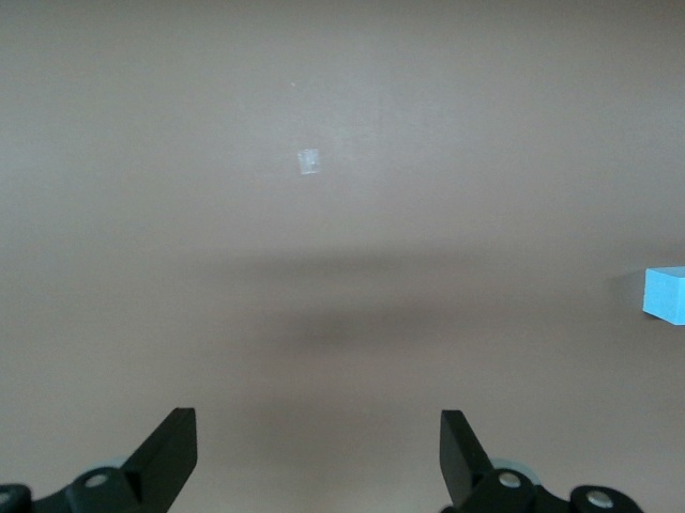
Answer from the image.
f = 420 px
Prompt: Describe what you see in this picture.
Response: Two black gripper fingers reach in from the bottom over a plain greyish-beige surface, with a light blue block partly cut off at the right edge and a small shiny, clear patch that looks like tape near the upper middle.

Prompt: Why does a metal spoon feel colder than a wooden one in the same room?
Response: Metal conducts heat away from your hand faster than wood does, so it feels colder even at the same temperature.

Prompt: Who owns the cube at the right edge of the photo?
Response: I can't tell from the photo who owns it.

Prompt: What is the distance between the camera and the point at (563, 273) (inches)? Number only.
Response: 21.2

